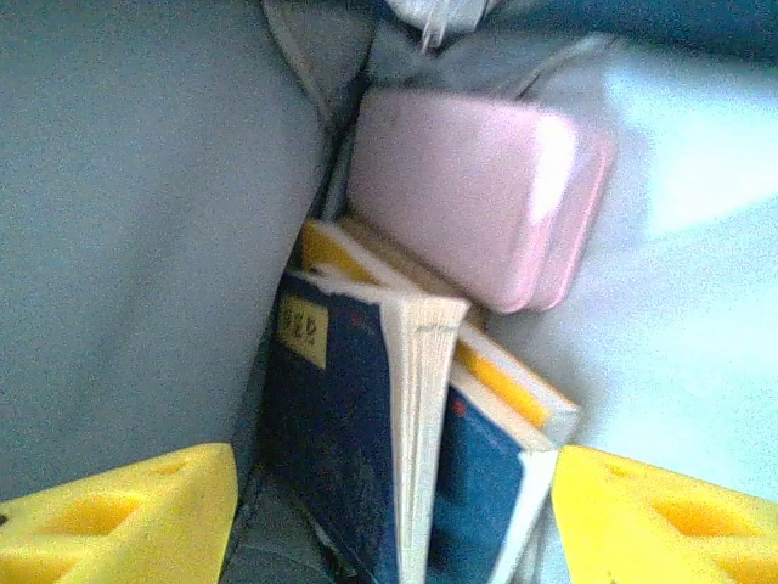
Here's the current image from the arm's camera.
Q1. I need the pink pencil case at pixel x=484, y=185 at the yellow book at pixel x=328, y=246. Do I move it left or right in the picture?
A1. Left

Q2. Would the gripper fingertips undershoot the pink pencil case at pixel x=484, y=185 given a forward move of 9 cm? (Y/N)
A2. Y

